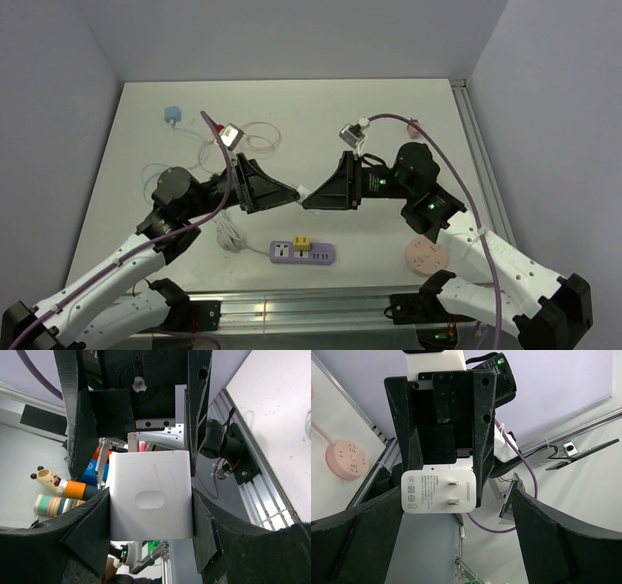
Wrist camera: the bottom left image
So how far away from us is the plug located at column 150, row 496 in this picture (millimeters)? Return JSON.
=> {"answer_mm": 119}
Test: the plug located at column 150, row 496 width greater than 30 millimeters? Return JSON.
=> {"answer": true}
